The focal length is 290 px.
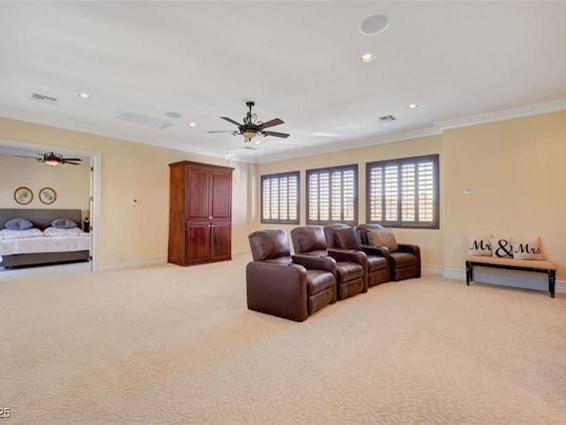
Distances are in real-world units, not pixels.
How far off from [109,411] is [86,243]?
646cm

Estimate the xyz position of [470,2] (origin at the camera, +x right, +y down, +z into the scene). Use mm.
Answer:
(1530, -1715, 2451)

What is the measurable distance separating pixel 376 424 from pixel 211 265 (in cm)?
540

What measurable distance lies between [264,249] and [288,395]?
2.02 meters

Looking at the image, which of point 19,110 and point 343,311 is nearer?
point 343,311

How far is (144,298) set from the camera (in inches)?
163

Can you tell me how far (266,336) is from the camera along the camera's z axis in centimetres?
295

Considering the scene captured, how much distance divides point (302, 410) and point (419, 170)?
18.3 feet

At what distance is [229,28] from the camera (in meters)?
2.71

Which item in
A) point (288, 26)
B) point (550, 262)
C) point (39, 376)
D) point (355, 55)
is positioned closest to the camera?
point (39, 376)

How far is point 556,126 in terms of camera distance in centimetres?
472

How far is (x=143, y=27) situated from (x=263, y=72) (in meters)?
1.38

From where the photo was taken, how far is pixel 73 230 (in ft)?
24.8

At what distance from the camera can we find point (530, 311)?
3810 millimetres

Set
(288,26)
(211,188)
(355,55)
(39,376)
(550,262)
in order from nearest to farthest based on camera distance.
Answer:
(39,376) → (288,26) → (355,55) → (550,262) → (211,188)

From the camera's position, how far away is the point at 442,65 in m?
3.47

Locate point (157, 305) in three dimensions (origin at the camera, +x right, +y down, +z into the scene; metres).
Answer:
(-1.68, 1.24, 3.85)

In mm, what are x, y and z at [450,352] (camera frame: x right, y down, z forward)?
(1492, 1249, 2669)

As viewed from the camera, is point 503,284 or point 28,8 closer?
point 28,8

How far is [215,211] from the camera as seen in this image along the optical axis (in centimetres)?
715

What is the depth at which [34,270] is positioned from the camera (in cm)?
601

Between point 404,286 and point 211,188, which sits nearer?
point 404,286

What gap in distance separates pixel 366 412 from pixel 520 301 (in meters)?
3.67
